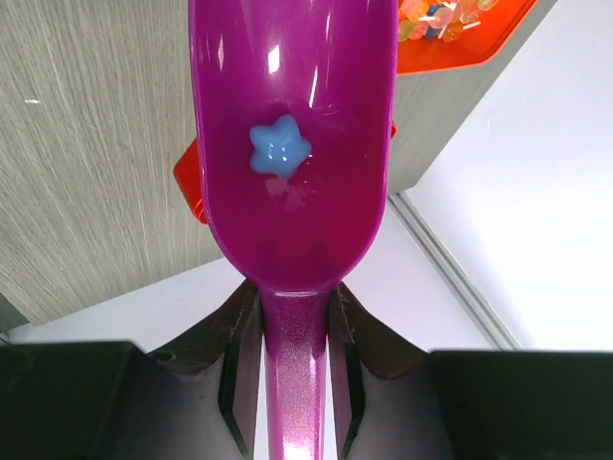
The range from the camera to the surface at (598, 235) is 0.557 metres.
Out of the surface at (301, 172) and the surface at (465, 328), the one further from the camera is the surface at (465, 328).
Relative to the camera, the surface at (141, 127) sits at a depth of 0.325 metres.
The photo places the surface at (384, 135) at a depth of 0.129 metres.
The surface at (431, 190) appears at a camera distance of 0.785 metres.
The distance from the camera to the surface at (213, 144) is 0.127 metres.
